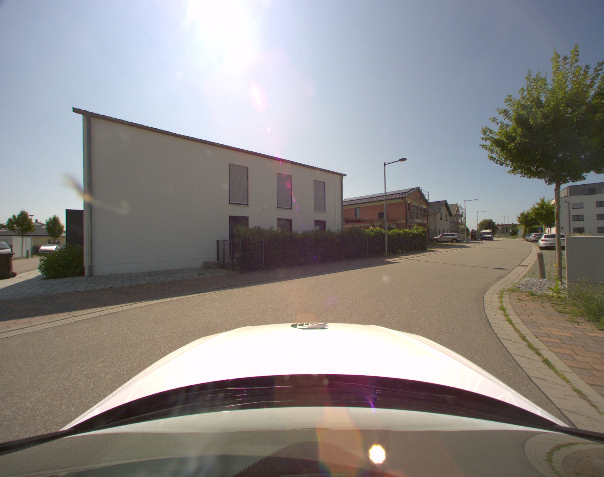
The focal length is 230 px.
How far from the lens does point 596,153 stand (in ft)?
18.4

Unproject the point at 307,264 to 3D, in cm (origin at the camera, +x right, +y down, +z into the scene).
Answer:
(5, 134, 1113)

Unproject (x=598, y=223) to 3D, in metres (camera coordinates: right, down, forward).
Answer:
(65.11, -3.11, 50.26)

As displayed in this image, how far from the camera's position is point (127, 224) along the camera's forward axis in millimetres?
9082

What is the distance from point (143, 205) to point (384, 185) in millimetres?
13860

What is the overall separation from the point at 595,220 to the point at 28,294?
84.8 meters

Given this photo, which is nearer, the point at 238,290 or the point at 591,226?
the point at 238,290

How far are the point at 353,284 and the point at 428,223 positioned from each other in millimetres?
32440

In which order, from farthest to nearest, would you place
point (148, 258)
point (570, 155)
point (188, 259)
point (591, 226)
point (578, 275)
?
point (591, 226)
point (188, 259)
point (148, 258)
point (570, 155)
point (578, 275)

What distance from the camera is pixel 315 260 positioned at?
1182 centimetres

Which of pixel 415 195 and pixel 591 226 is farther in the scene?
pixel 591 226

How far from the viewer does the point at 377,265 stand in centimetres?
1130

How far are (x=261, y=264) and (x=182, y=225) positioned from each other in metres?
4.13

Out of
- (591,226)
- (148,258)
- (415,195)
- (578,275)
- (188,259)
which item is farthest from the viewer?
(591,226)

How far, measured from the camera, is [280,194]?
44.7ft

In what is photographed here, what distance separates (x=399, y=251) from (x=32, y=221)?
40983 mm

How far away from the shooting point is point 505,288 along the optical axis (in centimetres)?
628

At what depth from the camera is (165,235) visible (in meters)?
9.92

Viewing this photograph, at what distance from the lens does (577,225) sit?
5227 centimetres

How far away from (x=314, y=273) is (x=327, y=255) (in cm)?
336

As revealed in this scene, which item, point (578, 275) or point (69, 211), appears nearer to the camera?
point (578, 275)

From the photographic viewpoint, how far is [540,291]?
578 centimetres

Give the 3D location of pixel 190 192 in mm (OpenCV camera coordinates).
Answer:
(-5405, -2052, 10515)
